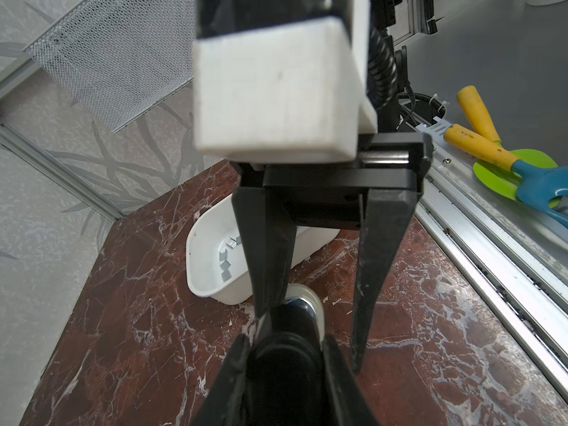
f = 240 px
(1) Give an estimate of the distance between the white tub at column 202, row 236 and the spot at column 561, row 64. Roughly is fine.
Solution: 61 cm
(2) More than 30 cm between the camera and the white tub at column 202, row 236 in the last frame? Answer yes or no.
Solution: yes
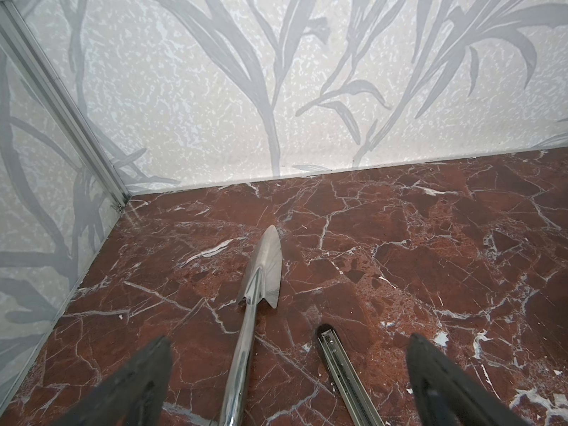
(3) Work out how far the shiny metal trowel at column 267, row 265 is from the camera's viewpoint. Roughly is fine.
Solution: 38 cm
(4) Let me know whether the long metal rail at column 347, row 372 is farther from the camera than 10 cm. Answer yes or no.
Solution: yes
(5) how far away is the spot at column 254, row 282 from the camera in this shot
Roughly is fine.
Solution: 35 cm
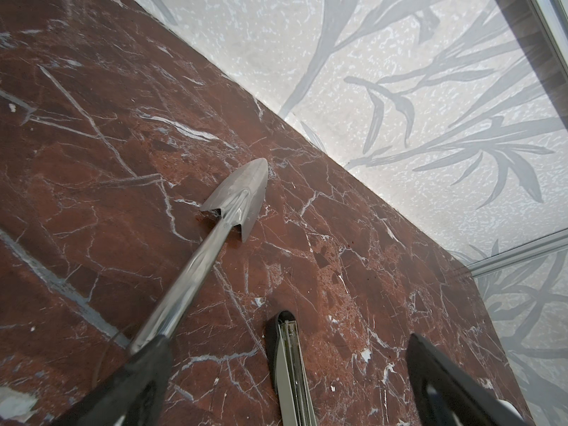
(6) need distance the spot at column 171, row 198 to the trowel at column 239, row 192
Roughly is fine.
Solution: 7 cm
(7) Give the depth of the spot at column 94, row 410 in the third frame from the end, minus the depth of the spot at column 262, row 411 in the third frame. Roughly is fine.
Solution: 14 cm
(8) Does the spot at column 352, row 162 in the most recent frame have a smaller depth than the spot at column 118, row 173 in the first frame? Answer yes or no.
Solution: yes
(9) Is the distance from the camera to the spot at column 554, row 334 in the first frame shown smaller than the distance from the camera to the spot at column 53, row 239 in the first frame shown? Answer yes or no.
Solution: yes
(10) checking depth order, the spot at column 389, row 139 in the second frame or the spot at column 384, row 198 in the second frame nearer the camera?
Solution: the spot at column 384, row 198 in the second frame
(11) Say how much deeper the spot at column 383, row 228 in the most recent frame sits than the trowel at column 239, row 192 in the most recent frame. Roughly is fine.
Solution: 25 cm
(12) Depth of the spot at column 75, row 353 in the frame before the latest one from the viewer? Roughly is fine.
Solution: 33 cm
